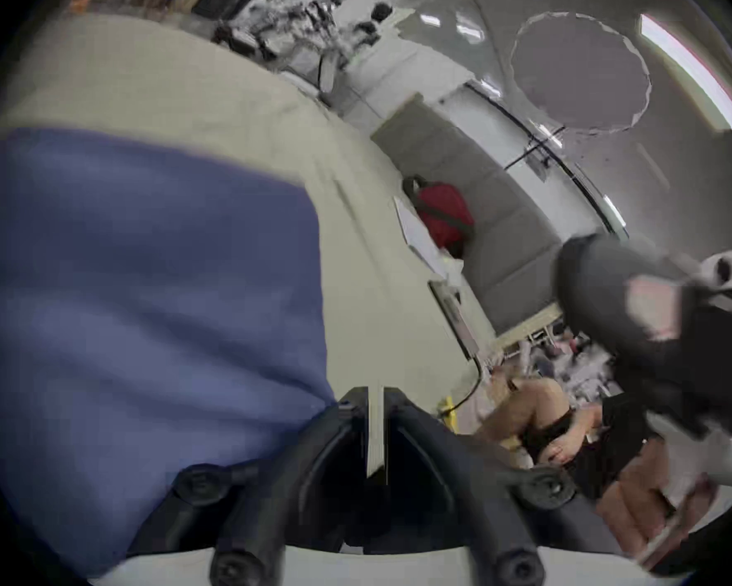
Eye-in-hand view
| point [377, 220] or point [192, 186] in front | point [192, 186] |
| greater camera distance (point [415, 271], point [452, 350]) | point [415, 271] |
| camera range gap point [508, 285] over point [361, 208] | 10.7 in |
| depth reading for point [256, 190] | 8.0 in |
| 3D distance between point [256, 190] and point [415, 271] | 12.0 in |
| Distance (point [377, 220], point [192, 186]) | 12.4 in |
